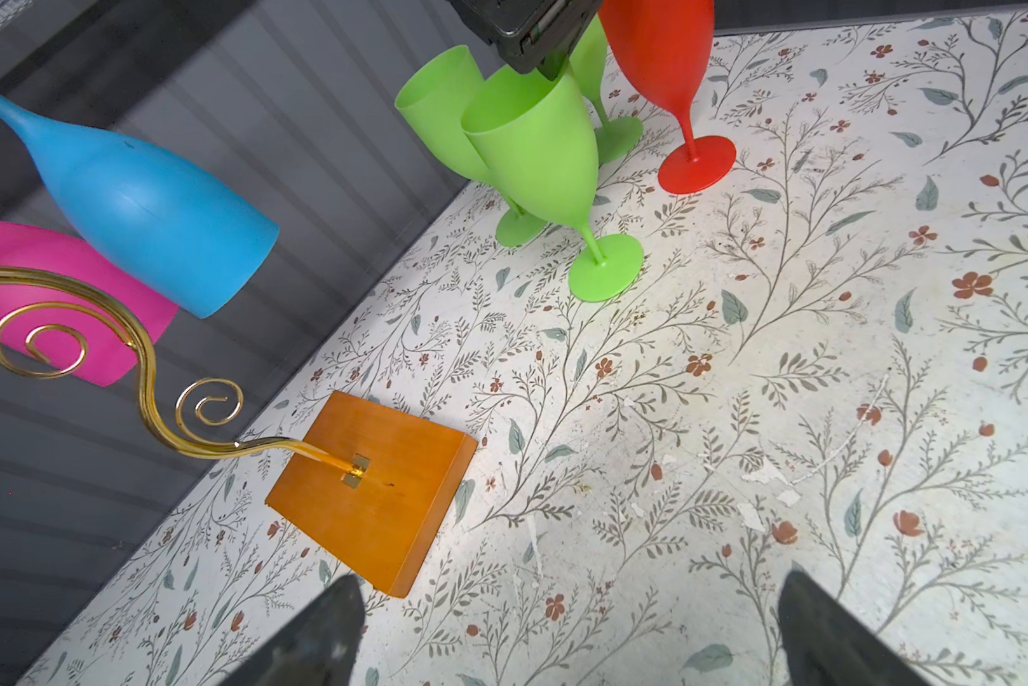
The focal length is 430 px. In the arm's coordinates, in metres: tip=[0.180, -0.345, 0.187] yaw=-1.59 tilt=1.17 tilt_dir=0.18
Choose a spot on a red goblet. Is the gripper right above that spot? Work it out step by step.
Red goblet: pixel (655, 13)
Spot straight below the gripper: (711, 656)
Offset right in the image ~ 0.058 m, after correcting for the viewing angle (in raw pixels, the point is left of the landing spot)
Offset up in the image ~ 0.331 m
Image right, in the arm's axes = (cos(yaw), sin(yaw)) = (cos(-1.59), sin(-1.59)) = (-0.019, -1.000)
Image up, in the arm's axes = (-sin(yaw), cos(yaw)) = (1.000, -0.019)
Move = offset right * image right + offset up * image up = 0.058 * (-0.019, -1.000) + 0.331 * (1.000, -0.019) = (0.330, -0.064) m
Target = tip + move = (0.180, -0.345) + (0.330, -0.064) = (0.510, -0.409) m
Distance to move = sqrt(0.330**2 + (-0.064)**2) = 0.336 m
Lined up (within 0.02 m)? 0.336 >= 0.02, so no
